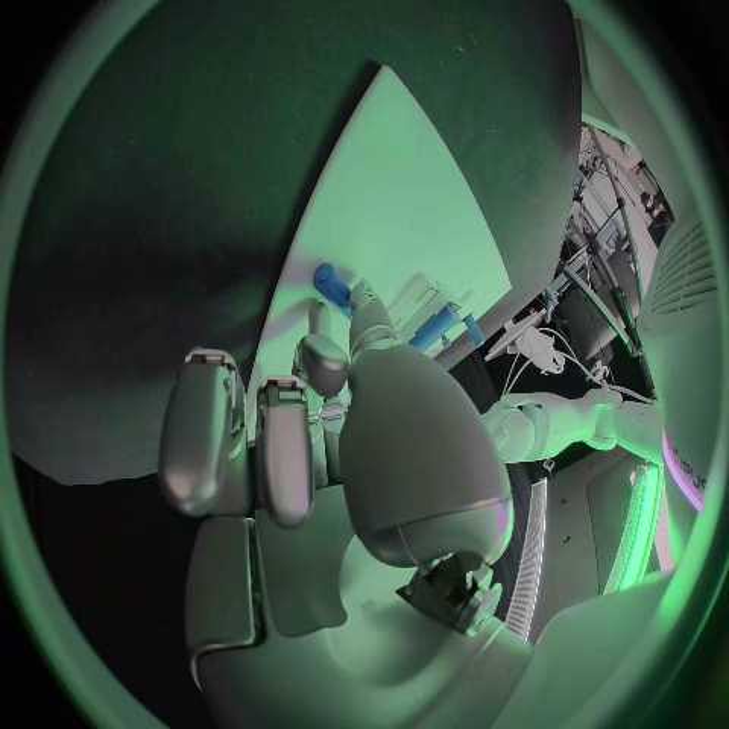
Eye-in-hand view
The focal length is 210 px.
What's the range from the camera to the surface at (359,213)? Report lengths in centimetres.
It's roughly 9.6 centimetres from the lens.
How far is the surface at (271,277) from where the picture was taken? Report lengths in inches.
4.2 inches or so.
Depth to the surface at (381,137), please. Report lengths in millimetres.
Approximately 68 millimetres.
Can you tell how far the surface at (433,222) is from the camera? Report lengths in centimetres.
Estimated at 12.2 centimetres.
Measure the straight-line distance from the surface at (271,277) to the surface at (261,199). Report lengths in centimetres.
About 3.9 centimetres apart.
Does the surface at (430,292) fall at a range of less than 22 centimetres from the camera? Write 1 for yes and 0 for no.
1
